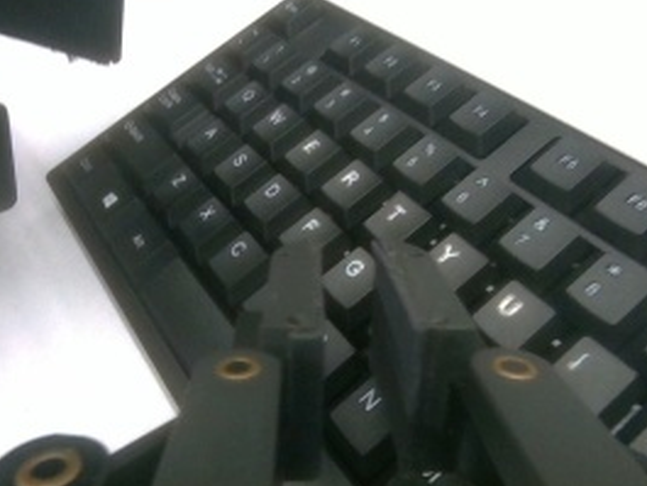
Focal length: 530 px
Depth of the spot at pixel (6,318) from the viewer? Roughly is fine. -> 18 cm
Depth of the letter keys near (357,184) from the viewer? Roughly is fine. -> 15 cm
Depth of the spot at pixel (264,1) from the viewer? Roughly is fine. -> 25 cm
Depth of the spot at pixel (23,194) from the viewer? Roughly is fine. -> 21 cm
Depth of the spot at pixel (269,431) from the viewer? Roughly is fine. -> 5 cm
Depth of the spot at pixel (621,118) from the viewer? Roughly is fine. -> 17 cm
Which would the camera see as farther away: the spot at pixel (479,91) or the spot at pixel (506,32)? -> the spot at pixel (506,32)
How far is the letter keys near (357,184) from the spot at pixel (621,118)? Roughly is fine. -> 9 cm
